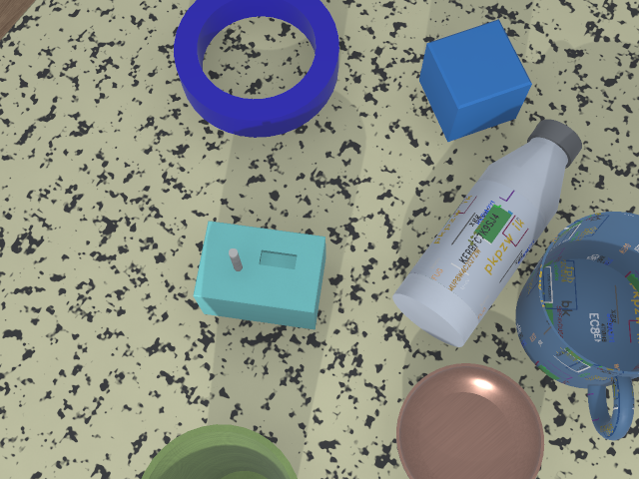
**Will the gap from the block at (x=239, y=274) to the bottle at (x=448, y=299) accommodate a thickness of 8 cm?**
no

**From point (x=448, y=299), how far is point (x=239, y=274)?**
12 cm

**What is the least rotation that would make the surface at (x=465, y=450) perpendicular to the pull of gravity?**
0°

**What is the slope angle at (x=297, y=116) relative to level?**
89°

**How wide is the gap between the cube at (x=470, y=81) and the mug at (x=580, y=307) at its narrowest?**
9 cm

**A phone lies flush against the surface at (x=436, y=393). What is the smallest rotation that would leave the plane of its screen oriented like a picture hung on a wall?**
60°

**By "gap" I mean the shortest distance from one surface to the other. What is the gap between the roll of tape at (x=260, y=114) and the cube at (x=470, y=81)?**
5 cm

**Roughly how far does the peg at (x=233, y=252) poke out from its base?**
3 cm

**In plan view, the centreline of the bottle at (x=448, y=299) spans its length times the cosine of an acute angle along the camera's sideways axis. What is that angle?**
53°

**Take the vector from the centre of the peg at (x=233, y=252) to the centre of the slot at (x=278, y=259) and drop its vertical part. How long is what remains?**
2 cm

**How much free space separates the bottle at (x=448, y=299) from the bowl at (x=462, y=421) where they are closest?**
1 cm

